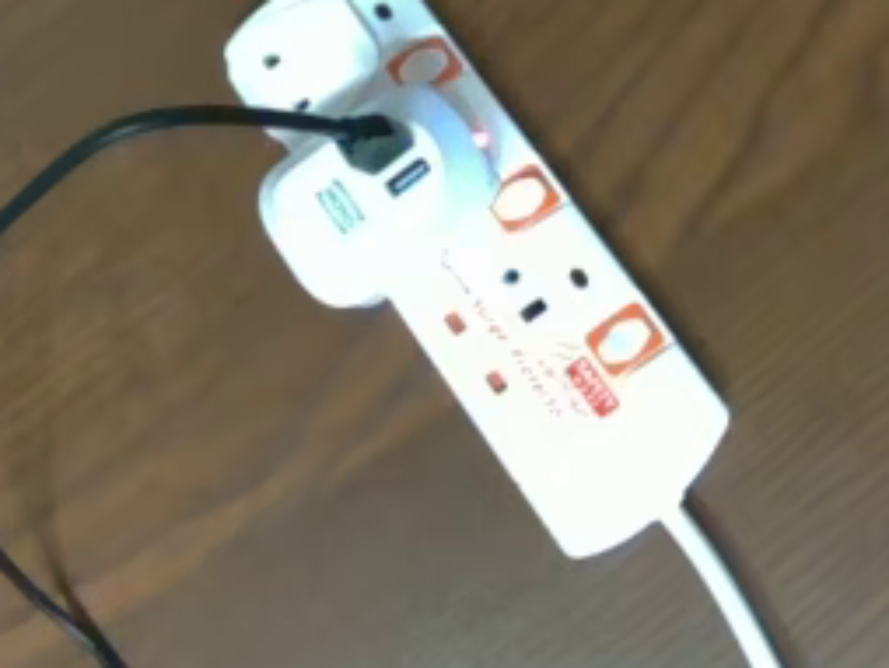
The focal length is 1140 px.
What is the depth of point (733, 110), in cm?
37.2
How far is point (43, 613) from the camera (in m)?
0.40
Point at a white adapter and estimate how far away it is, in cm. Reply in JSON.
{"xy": [439, 225], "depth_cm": 33.4}
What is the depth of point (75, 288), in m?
0.41
